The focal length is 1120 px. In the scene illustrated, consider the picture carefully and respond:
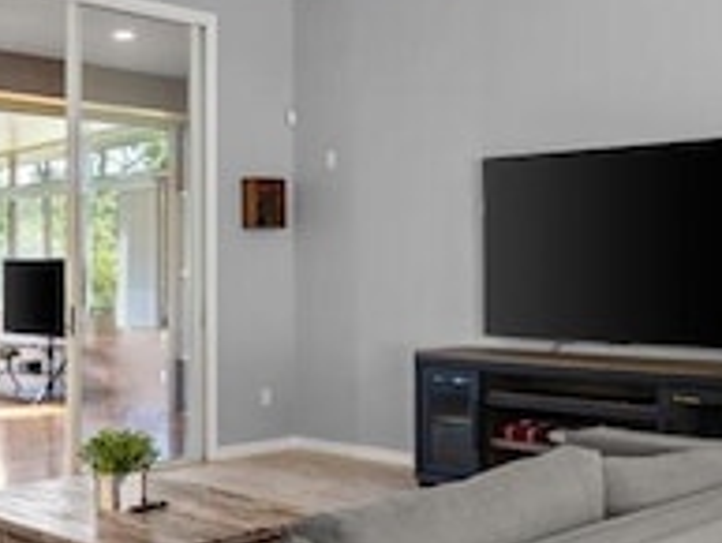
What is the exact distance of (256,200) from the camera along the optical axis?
7.35 meters

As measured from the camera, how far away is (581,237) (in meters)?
5.90

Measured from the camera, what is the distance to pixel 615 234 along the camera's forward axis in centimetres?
573

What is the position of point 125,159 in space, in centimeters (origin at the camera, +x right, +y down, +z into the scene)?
(-140, -68, 696)

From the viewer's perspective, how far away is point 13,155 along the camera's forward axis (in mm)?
11142

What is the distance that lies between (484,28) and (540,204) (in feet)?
3.82

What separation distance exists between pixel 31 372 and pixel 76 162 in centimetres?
454

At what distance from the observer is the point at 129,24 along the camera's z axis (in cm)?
693

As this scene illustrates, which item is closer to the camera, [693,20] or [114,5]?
[693,20]

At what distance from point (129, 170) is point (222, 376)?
1412mm

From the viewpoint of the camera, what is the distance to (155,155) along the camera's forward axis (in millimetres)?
7087

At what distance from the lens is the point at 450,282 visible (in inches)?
266

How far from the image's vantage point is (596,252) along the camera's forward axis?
580cm

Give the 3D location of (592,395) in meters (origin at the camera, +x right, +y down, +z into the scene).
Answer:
(1.15, 0.61, 5.47)

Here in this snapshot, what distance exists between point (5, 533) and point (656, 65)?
381 cm

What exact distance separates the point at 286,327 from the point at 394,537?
5.65 metres

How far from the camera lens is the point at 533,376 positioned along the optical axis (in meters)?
5.71

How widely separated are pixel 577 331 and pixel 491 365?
51 cm

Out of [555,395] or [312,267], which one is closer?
[555,395]

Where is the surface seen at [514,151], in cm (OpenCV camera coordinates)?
(90, -69, 640)

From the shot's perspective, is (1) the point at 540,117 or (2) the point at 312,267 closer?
(1) the point at 540,117
